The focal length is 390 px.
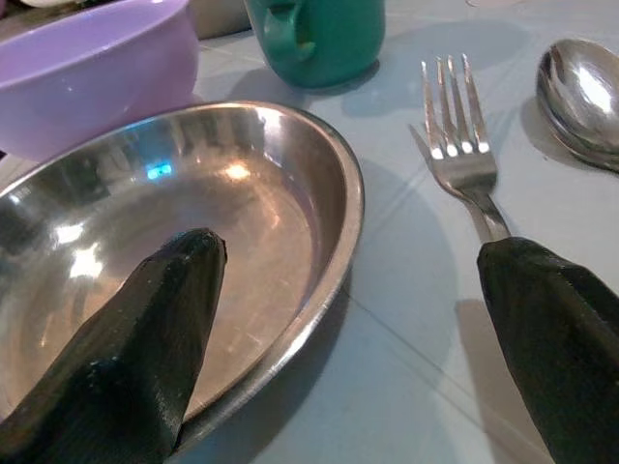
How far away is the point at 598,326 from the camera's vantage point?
2.40 inches

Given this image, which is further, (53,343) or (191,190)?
(191,190)

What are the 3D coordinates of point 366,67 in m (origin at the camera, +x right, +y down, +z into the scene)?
(0.032, -0.094, 0.231)

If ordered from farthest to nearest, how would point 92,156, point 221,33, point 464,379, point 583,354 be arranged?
1. point 221,33
2. point 92,156
3. point 464,379
4. point 583,354

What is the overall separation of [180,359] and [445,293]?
0.079 meters

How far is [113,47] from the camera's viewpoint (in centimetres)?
16.2

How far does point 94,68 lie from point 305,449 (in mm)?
164

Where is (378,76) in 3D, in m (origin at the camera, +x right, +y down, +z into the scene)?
(0.039, -0.087, 0.227)

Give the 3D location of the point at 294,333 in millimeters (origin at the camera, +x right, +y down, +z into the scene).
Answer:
(-4, 25, 91)

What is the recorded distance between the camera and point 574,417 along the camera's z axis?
0.065 meters

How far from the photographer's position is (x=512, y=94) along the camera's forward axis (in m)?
0.183

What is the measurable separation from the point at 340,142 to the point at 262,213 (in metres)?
0.047

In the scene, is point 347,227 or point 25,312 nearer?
point 347,227

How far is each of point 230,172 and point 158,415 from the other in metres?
0.130

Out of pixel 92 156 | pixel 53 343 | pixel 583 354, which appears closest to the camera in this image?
pixel 583 354

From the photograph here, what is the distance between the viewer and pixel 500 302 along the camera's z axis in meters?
0.088

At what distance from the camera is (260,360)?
0.089 metres

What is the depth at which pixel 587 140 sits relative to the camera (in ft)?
0.472

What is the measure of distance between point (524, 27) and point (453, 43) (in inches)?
1.65

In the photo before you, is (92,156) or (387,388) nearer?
(387,388)

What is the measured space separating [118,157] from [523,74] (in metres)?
0.202

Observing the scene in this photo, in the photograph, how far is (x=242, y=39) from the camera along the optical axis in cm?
34.4

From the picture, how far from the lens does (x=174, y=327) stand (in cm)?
6.9
